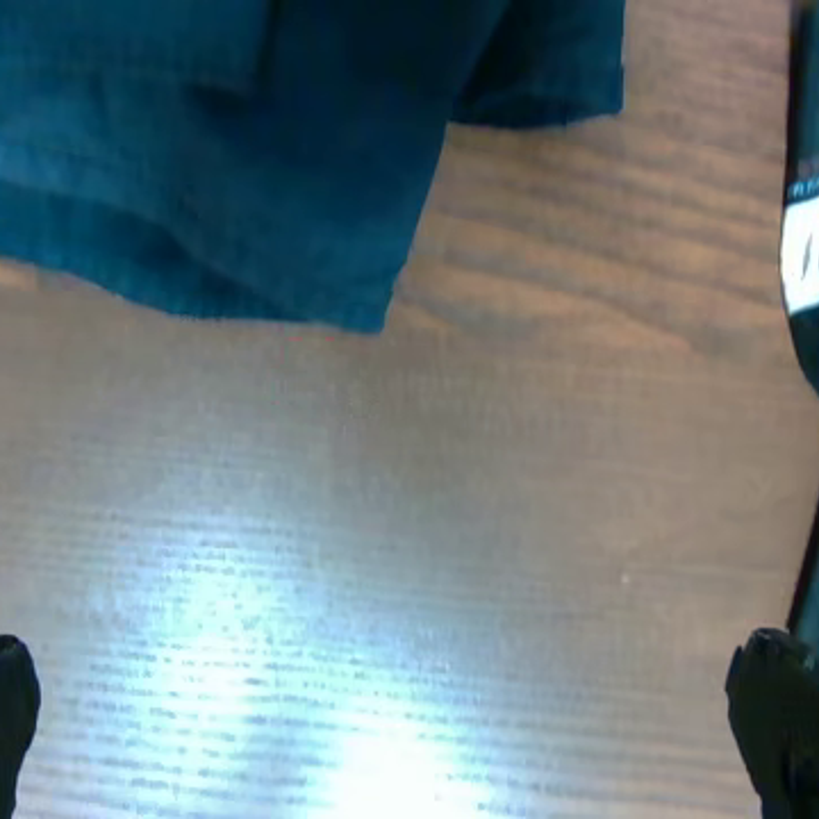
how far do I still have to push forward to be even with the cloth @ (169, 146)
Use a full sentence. For the fingertips to be even with the cloth @ (169, 146), the arm must advance 146 millimeters.
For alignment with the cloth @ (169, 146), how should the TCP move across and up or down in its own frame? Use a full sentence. To line the gripper up with the cloth @ (169, 146) in its own frame, it should move 60 millimeters to the left and 48 millimeters up.
